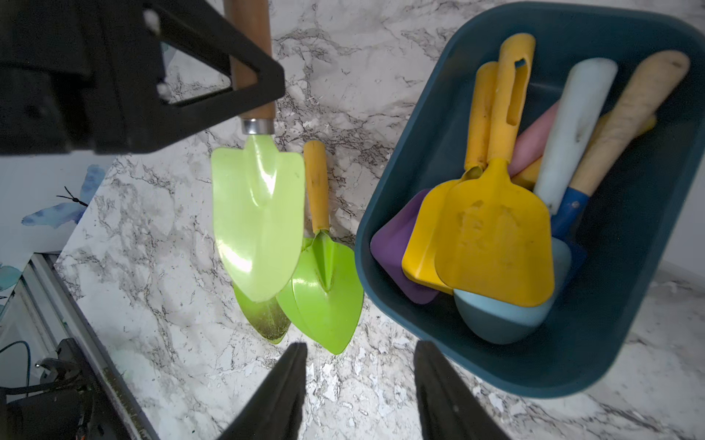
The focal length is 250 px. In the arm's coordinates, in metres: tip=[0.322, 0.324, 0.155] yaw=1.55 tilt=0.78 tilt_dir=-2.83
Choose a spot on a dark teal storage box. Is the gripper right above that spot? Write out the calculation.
Dark teal storage box: at (549, 365)
Going straight down, the gripper lands at: (403, 320)
Gap right in the image: about 0.094 m
Gap up in the image: about -0.017 m
Image right, in the arm's axes = (cos(yaw), sin(yaw)) = (cos(1.55), sin(1.55)) = (0.021, 1.000)
Image up, in the arm's axes = (-sin(yaw), cos(yaw)) = (-1.000, 0.021)
Move = gap right * image right + gap up * image up = 0.094 * (0.021, 1.000) + (-0.017) * (-1.000, 0.021) = (0.019, 0.094) m
Target = tip + move = (0.322, 0.324) + (0.019, 0.094) = (0.341, 0.418) m
Length of the move = sqrt(0.019^2 + 0.094^2) = 0.096 m
Lined up (within 0.02 m)? 0.096 >= 0.02, so no
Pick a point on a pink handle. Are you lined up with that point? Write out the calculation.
Pink handle: at (532, 139)
Going straight down, the gripper lands at: (403, 320)
Gap right in the image: about 0.110 m
Gap up in the image: about 0.133 m
Image right, in the arm's axes = (cos(yaw), sin(yaw)) = (cos(1.55), sin(1.55)) = (0.021, 1.000)
Image up, in the arm's axes = (-sin(yaw), cos(yaw)) = (-1.000, 0.021)
Move = gap right * image right + gap up * image up = 0.110 * (0.021, 1.000) + 0.133 * (-1.000, 0.021) = (-0.131, 0.113) m
Target = tip + move = (0.322, 0.324) + (-0.131, 0.113) = (0.191, 0.437) m
Length of the move = sqrt((-0.131)^2 + 0.113^2) = 0.173 m
Lined up (within 0.02 m)? 0.173 >= 0.02, so no
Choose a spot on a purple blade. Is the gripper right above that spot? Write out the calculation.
Purple blade: at (390, 240)
Going straight down, the gripper lands at: (403, 320)
Gap right in the image: about -0.003 m
Gap up in the image: about 0.063 m
Image right, in the arm's axes = (cos(yaw), sin(yaw)) = (cos(1.55), sin(1.55)) = (0.021, 1.000)
Image up, in the arm's axes = (-sin(yaw), cos(yaw)) = (-1.000, 0.021)
Move = gap right * image right + gap up * image up = -0.003 * (0.021, 1.000) + 0.063 * (-1.000, 0.021) = (-0.063, -0.002) m
Target = tip + move = (0.322, 0.324) + (-0.063, -0.002) = (0.259, 0.322) m
Length of the move = sqrt((-0.063)^2 + (-0.002)^2) = 0.063 m
Lined up (within 0.02 m)? 0.063 >= 0.02, so no
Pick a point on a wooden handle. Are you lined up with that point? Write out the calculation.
Wooden handle: at (642, 86)
Going straight down, the gripper lands at: (403, 320)
Gap right in the image: about 0.164 m
Gap up in the image: about 0.142 m
Image right, in the arm's axes = (cos(yaw), sin(yaw)) = (cos(1.55), sin(1.55)) = (0.021, 1.000)
Image up, in the arm's axes = (-sin(yaw), cos(yaw)) = (-1.000, 0.021)
Move = gap right * image right + gap up * image up = 0.164 * (0.021, 1.000) + 0.142 * (-1.000, 0.021) = (-0.139, 0.167) m
Target = tip + move = (0.322, 0.324) + (-0.139, 0.167) = (0.183, 0.491) m
Length of the move = sqrt((-0.139)^2 + 0.167^2) = 0.217 m
Lined up (within 0.02 m)? 0.217 >= 0.02, so no
